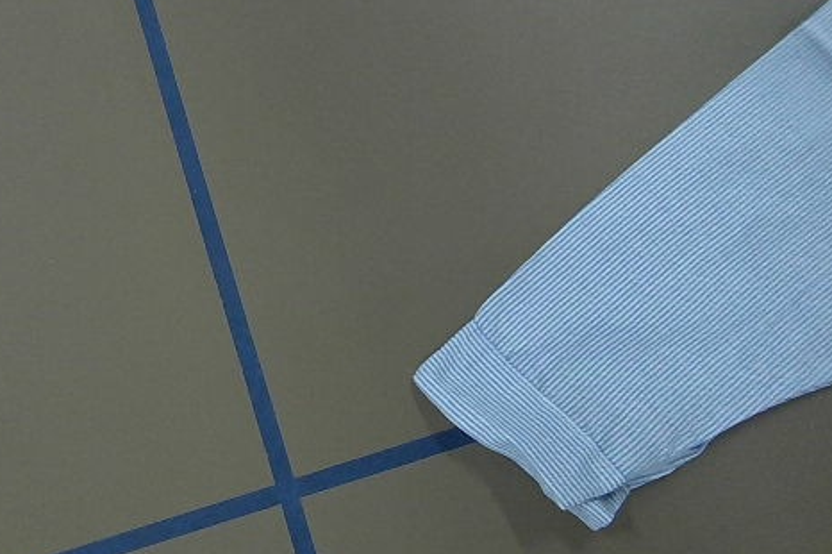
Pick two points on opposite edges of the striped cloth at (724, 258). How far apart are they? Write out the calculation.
Real size ≈ 14.6 cm
Endpoints: (641, 160), (829, 383)
Size in the image = √((829 - 641)² + (383 - 160)²) = 292 px
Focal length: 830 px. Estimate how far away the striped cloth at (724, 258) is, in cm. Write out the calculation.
Distance = focal length · real size / size in the image = 830 · 14.6 / 292 = 41.5 cm
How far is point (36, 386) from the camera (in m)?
0.436
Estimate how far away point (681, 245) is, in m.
0.435
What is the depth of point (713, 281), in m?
0.430
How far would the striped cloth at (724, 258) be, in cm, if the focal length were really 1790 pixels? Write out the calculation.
Distance = focal length · real size / size in the image = 1790 · 14.6 / 292 = 89.5 cm
